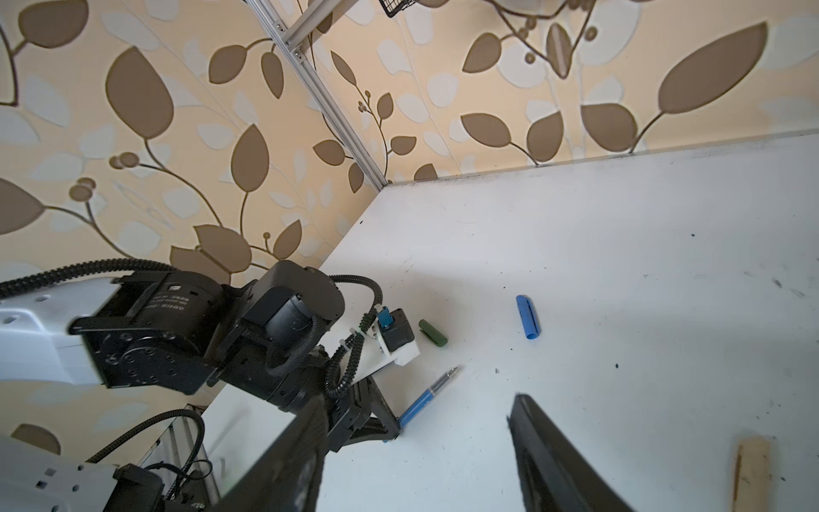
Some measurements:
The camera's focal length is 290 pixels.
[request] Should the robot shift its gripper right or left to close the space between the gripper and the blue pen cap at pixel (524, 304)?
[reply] right
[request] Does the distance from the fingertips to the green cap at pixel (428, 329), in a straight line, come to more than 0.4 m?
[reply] no
